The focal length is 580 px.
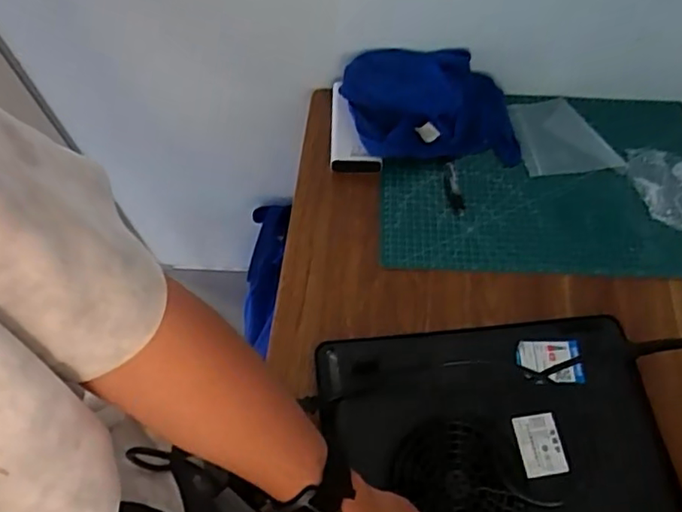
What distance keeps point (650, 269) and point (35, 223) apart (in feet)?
2.270

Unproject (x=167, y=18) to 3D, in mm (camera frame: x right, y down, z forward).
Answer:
(-249, -341, 838)

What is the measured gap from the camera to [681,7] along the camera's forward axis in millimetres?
707

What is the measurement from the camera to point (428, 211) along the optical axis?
0.736 metres

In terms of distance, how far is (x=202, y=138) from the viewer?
1083 mm

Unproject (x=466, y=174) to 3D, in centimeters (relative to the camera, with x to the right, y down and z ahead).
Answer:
(16.8, -10.9, 76.3)

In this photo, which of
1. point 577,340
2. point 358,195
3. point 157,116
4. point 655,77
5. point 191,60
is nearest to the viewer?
point 577,340

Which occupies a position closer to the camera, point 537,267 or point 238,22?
point 537,267

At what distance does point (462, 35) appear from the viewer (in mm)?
741

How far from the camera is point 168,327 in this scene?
29.4cm

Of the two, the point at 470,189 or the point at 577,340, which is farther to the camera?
the point at 470,189

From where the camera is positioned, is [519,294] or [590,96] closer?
[519,294]

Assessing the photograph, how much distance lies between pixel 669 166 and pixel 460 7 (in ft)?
1.160

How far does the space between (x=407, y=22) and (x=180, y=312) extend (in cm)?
55.5

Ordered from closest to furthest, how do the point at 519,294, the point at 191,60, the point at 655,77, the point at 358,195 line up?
the point at 519,294, the point at 358,195, the point at 655,77, the point at 191,60

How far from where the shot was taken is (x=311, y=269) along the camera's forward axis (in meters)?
0.688

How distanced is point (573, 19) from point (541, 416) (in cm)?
49.7

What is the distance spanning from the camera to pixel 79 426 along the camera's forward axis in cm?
27.8

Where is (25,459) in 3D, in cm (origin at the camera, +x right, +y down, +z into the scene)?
(-13.4, 8.7, 25.1)

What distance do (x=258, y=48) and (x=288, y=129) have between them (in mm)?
173

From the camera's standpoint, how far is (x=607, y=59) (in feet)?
2.606

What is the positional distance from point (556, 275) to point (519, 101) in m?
0.289

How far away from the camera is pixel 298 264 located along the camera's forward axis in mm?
694
